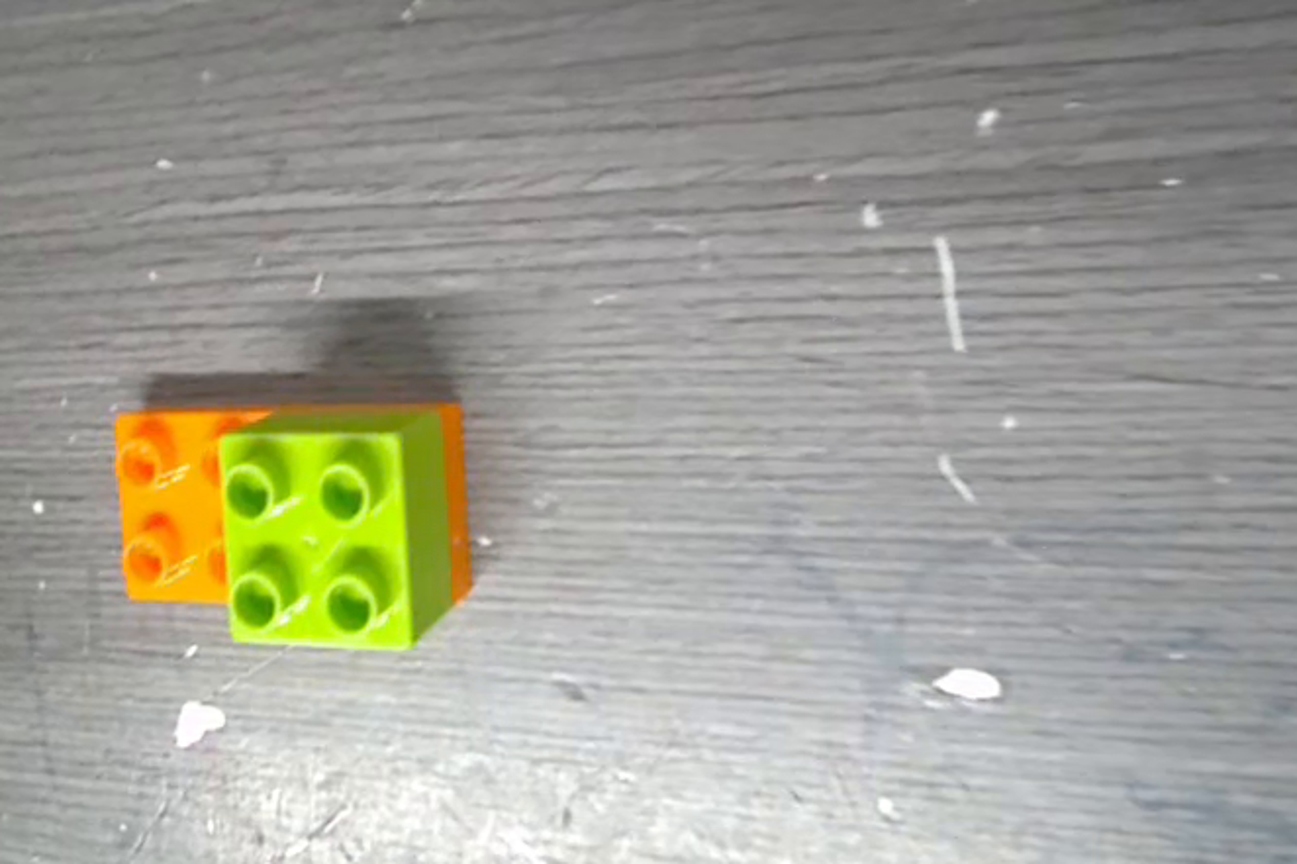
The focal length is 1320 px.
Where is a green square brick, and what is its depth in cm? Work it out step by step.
Location: (334, 482)
Opposite edges: (226, 538), (446, 523)
Apparent size = √((446 − 226)² + (538 − 523)²) = 221 px
Real size ≈ 3.5 cm
Distance = focal length × real size ÷ apparent size = 1320 × 3.5 ÷ 221 = 20.9 cm
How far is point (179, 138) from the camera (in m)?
0.24
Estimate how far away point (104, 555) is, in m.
0.25
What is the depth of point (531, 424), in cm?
22.3
